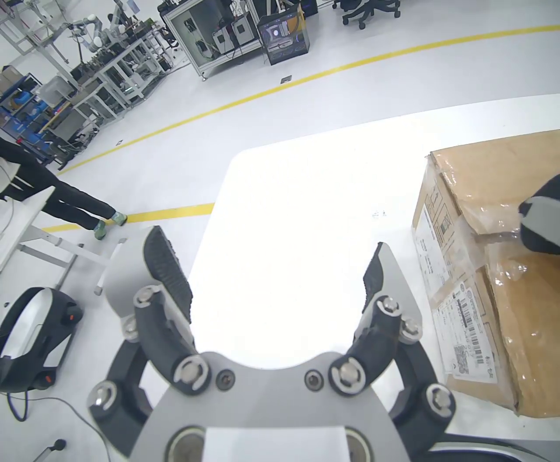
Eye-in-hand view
### Would you say the point at x=438, y=339 lies more than 11 centimetres from where the camera is?
(A) Yes
(B) No
(A)

### The point at x=187, y=302: less than 8.1 centimetres from camera?
(A) Yes
(B) No
(B)

### How big is the depth gap between the point at x=62, y=186 and the point at x=482, y=323?
(A) 128.1 centimetres
(B) 355.1 centimetres
(C) 213.3 centimetres
(D) 77.0 centimetres
(A)

